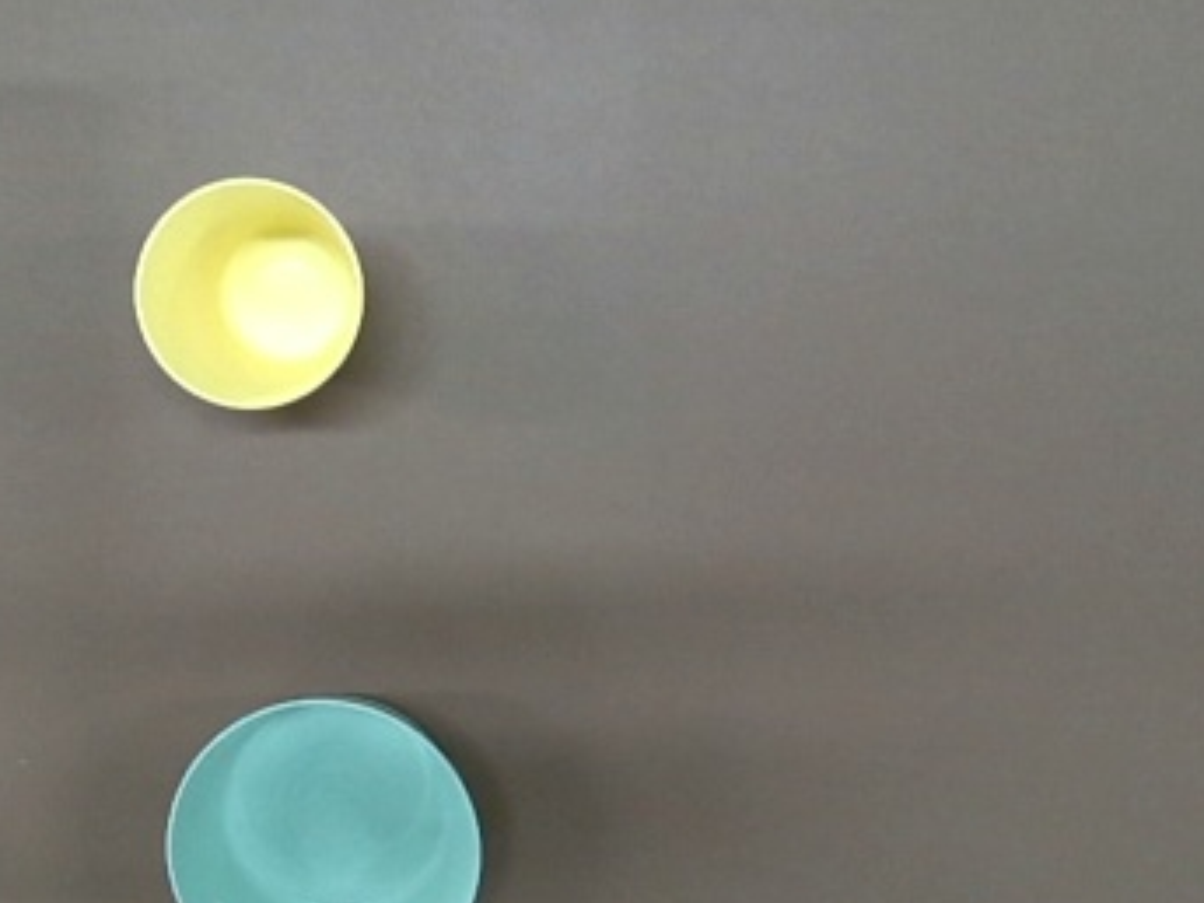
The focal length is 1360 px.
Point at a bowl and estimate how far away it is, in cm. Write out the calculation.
Location: (320, 820)
Endpoints: (169, 848), (481, 848)
Size in pixels = 481 - 169 = 312 px
Real size: about 12.2 cm
Depth = focal length * real size / size in pixels = 1360 * 12.2 / 312 = 53.2 cm
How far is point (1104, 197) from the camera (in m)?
0.523
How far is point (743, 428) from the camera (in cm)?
53.6
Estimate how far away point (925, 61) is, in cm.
51.8
